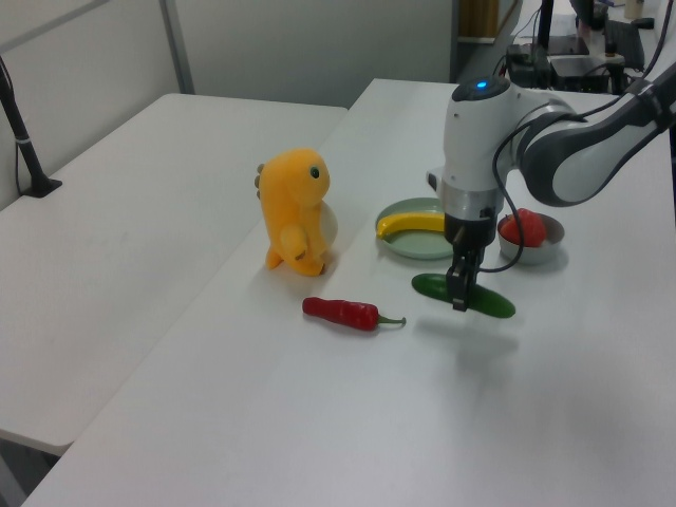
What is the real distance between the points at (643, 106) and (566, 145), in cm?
9.3
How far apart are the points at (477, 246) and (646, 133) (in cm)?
26.3
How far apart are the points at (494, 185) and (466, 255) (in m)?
0.119
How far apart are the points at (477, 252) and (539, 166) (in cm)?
23.4
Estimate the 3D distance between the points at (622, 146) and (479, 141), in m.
0.165
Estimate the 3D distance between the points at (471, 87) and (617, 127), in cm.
17.8
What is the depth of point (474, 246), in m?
0.909
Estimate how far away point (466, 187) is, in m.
0.846
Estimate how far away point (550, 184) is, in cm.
75.5
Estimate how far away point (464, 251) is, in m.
0.916
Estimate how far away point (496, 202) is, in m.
0.866
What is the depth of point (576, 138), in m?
0.738
